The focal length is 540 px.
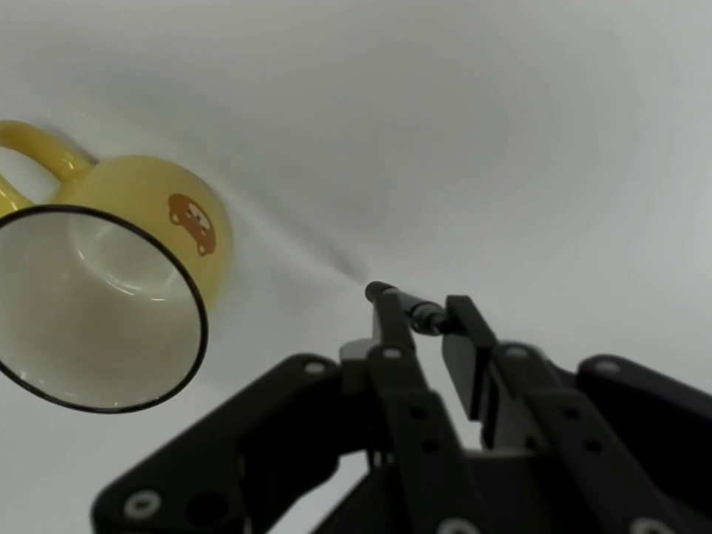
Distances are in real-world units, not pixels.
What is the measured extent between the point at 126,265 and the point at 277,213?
0.281ft

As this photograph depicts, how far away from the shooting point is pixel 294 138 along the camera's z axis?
0.856 ft

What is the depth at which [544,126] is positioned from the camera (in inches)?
10.27

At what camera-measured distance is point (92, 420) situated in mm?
347

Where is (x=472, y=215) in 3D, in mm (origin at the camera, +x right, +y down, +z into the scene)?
(59, -26, 283)

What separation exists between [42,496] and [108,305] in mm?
205

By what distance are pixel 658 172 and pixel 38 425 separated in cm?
39.4

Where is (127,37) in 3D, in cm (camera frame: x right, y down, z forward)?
(-10.2, -10.2, 23.7)

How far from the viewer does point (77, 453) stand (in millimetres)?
362

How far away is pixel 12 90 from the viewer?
24.6 cm

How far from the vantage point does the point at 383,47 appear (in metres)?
0.242

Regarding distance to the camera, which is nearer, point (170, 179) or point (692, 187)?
point (170, 179)

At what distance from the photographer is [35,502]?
15.16 inches

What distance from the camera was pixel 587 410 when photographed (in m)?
0.101

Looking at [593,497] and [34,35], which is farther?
[34,35]

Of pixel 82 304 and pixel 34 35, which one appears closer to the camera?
pixel 34 35

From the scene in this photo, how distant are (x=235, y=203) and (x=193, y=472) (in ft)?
0.667

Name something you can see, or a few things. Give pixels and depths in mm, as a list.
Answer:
- dark pen (419, 309): 192 mm
- cup (136, 181): 226 mm
